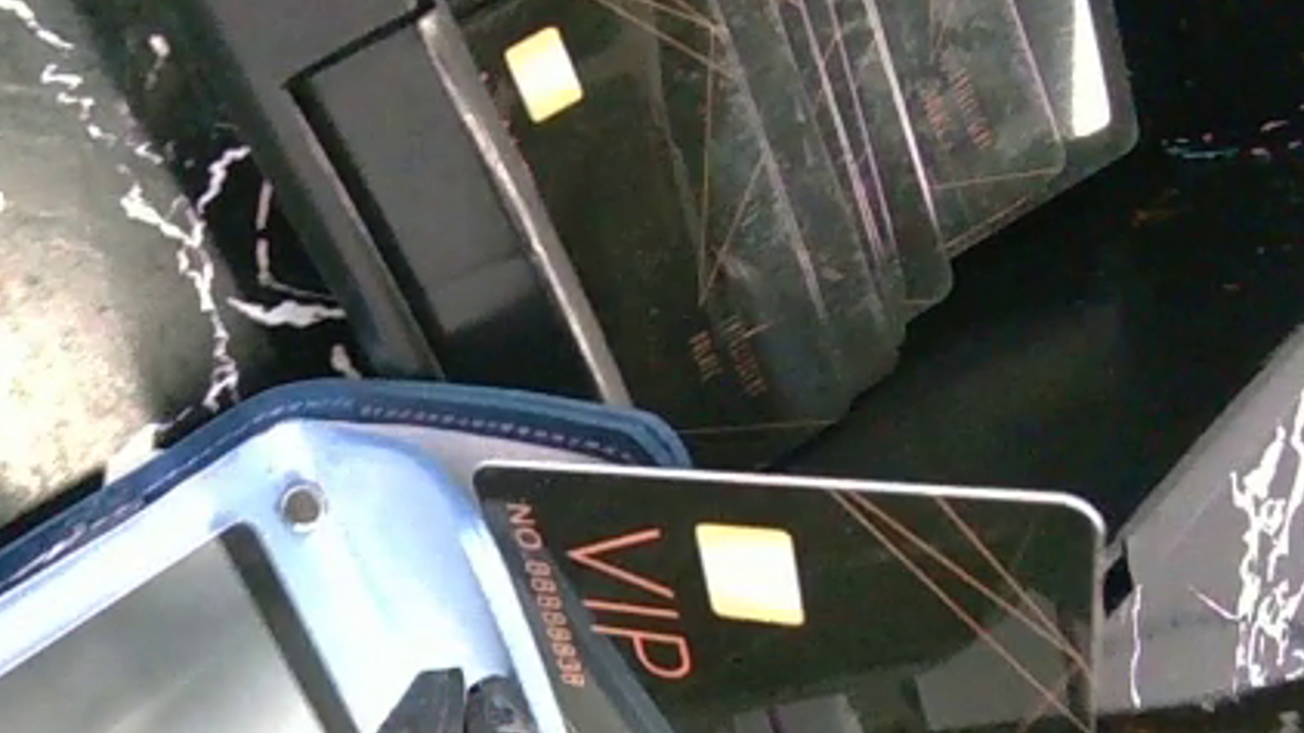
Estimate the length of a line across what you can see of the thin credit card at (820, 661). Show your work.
True span ~ 5.3 cm
Edges: (542, 646), (1092, 676)
Apparent span = sqrt((1092 - 542)**2 + (676 - 646)**2) = 551 px
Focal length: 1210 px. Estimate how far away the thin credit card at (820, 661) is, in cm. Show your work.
Distance = focal length * true span / apparent span = 1210 * 5.3 / 551 = 11.6 cm
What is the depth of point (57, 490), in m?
0.161
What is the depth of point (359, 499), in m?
0.161
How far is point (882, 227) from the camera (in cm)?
20.7
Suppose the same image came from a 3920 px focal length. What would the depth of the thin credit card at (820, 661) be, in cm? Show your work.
Distance = focal length * true span / apparent span = 3920 * 5.3 / 551 = 37.7 cm
